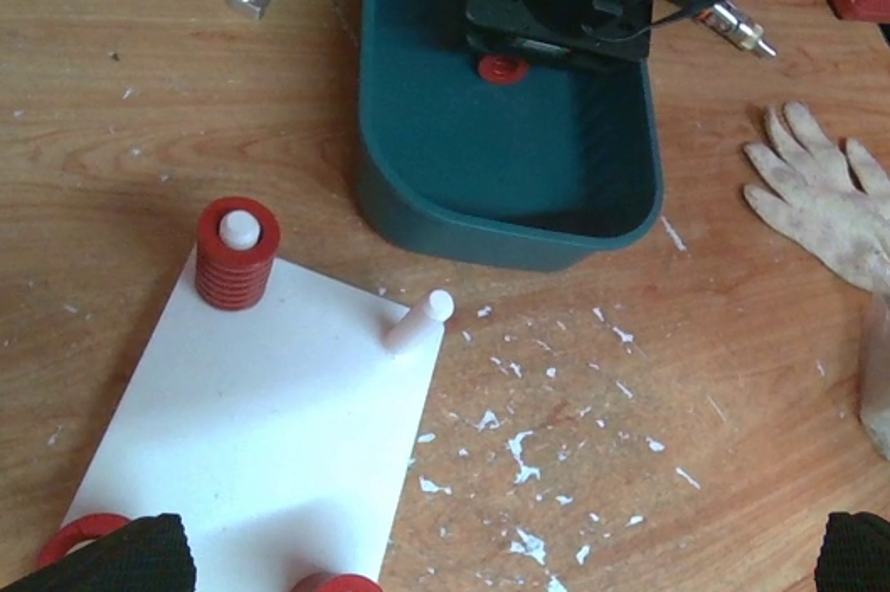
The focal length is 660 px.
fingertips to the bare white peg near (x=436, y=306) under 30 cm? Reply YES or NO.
YES

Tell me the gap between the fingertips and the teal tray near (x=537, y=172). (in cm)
32.6 cm

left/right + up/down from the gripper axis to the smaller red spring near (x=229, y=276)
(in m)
0.105 m to the left, 0.024 m down

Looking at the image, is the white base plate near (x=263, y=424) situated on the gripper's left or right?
Left

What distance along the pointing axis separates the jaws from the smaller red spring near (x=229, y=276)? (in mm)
160 mm

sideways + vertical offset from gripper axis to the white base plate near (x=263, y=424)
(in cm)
10.1 cm to the left, 8.9 cm down

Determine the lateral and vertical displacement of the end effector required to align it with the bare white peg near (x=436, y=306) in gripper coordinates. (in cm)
2.7 cm to the left, 3.9 cm down

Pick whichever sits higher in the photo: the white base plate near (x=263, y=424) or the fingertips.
The white base plate near (x=263, y=424)

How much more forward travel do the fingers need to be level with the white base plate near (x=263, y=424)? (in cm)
15.6 cm

